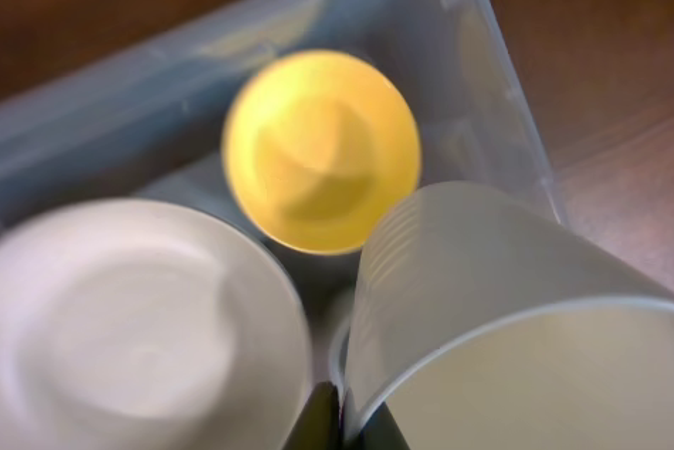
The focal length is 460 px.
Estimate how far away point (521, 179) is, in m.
0.254
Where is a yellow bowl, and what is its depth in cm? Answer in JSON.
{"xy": [322, 149], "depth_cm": 31.7}
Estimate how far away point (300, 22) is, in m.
0.233
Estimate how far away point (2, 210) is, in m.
0.298
